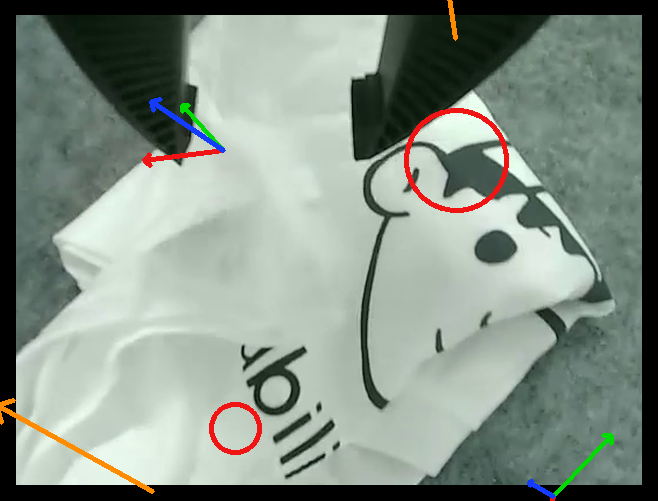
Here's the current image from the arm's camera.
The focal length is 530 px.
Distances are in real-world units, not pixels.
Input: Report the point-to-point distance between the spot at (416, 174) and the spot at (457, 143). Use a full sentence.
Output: The direct distance between the spot at (416, 174) and the spot at (457, 143) works out to 0.8 inches.
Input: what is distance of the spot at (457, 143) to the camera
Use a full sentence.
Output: The picture puts the spot at (457, 143) at a depth of 7.1 inches.
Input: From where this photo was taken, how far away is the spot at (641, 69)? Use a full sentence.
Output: From the viewpoint of this photo, the spot at (641, 69) is 7.8 inches away.
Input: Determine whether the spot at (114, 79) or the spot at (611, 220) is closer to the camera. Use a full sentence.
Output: Of the spot at (114, 79) and the spot at (611, 220), nearest the camera position is the spot at (114, 79).
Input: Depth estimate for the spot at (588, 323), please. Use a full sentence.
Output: From where the picture was taken, the spot at (588, 323) is about 6.5 inches away.
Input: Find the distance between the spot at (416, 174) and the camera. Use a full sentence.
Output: The camera is separated from the spot at (416, 174) by 6.9 inches.
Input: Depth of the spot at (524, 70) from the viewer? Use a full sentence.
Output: The depth of the spot at (524, 70) is 7.7 inches.
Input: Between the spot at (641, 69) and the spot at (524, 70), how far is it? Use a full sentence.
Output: The spot at (641, 69) lies at a distance from the spot at (524, 70) of about 1.8 inches.
